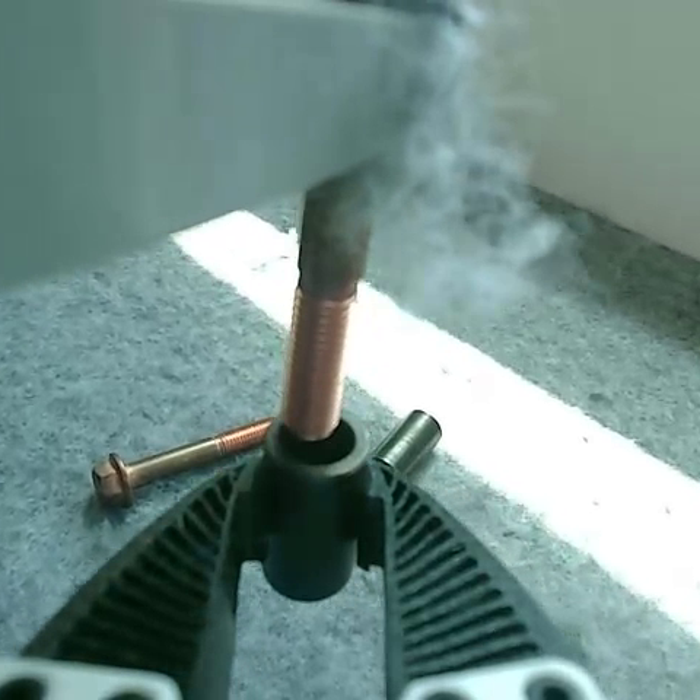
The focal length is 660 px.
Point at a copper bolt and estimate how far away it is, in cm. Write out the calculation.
Position in the image: (115, 480)
Edges: (93, 486), (250, 450)
Size in the image = √((250 - 93)² + (486 - 450)²) = 161 px
Physical size ≈ 6.0 cm
Depth = focal length × physical size / size in the image = 660 × 6.0 / 161 = 24.6 cm
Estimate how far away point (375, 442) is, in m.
0.280
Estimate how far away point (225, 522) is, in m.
0.106
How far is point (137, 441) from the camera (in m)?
0.266
